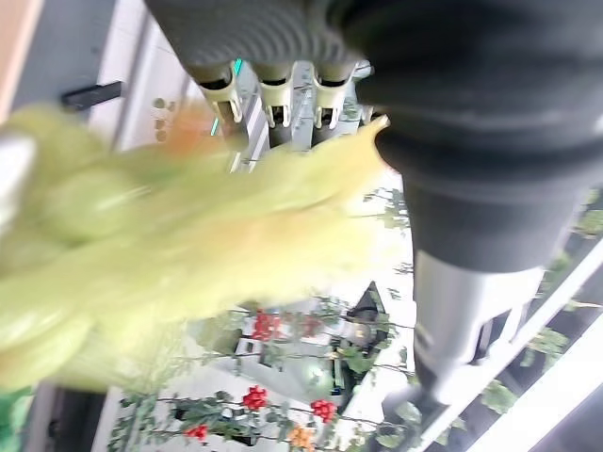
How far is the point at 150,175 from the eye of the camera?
11.7cm

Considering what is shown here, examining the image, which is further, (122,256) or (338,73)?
(338,73)

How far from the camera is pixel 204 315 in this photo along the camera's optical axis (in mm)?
110

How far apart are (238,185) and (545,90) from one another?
0.094 m

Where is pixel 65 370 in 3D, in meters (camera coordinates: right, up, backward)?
(-0.063, -0.033, -0.077)

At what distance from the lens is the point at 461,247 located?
0.079 meters

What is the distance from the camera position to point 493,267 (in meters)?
0.079

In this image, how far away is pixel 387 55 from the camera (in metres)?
0.059

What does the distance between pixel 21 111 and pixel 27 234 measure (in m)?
0.059

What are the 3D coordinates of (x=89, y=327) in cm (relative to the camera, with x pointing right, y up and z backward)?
(-5.8, -2.3, -8.0)

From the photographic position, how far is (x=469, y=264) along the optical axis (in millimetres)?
81

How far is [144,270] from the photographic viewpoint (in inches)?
3.96

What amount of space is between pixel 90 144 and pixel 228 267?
3.08 inches

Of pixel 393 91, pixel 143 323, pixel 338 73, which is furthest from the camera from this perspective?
pixel 338 73

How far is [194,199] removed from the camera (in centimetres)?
11.4

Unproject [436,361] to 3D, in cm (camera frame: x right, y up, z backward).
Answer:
(5.1, -4.7, -11.7)

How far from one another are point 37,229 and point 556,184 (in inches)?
5.41

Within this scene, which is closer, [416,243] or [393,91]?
[393,91]

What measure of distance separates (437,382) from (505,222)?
84 millimetres

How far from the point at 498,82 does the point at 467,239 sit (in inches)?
1.55

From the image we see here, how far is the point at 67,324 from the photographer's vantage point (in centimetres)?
7.7

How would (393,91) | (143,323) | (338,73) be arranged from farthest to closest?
1. (338,73)
2. (143,323)
3. (393,91)

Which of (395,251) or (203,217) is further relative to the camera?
(395,251)
